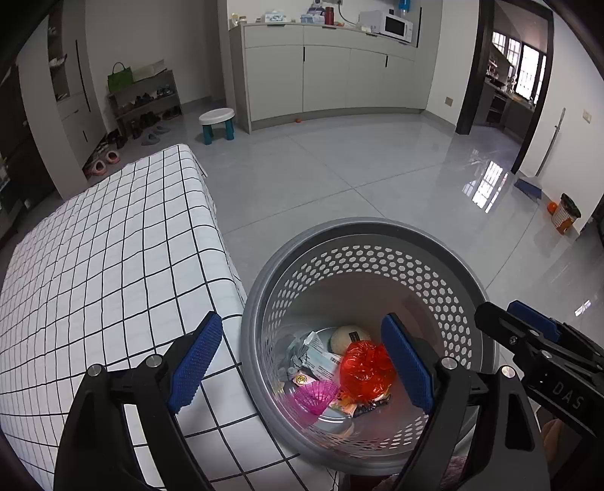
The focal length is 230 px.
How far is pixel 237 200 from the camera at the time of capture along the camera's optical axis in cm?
102.6

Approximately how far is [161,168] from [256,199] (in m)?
0.64

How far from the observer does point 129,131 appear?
1.83 meters

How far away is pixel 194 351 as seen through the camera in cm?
7.7

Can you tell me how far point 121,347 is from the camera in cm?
17.9

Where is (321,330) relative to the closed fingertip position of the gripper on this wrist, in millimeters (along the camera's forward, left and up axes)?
(297, -38, -114)

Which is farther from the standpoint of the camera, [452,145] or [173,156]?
[452,145]

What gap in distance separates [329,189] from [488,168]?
5.187 feet

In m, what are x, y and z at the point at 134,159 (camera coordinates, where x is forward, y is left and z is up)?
(1.419, 1.382, 0.767)

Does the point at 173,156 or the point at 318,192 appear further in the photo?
the point at 318,192

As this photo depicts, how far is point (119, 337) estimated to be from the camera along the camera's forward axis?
186 millimetres

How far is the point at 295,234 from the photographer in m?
0.89

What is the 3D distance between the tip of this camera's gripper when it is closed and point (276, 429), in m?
0.10

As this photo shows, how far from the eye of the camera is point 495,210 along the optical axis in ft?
3.43

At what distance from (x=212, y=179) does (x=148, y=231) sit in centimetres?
96.3

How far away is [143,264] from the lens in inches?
9.74

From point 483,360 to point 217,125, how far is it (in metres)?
1.97

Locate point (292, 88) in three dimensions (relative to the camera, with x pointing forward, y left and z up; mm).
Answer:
(1361, 72, 1176)

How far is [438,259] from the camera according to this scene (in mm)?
250

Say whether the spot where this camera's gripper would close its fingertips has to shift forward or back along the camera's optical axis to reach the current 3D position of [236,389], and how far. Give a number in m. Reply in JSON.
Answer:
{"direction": "forward", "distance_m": 0.036}

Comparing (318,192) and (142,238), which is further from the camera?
(318,192)

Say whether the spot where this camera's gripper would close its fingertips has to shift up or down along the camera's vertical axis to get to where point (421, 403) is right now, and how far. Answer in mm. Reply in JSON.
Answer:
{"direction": "down", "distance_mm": 17}

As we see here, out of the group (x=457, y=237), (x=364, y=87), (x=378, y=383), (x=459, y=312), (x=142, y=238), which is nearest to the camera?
(x=459, y=312)

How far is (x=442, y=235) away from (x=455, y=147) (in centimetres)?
132.0

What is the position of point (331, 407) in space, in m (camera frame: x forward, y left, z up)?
(0.338, -0.051, -0.269)

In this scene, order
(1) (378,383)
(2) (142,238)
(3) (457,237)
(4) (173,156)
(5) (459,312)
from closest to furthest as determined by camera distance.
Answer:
(5) (459,312), (2) (142,238), (1) (378,383), (4) (173,156), (3) (457,237)

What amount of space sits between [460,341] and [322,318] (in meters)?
0.24
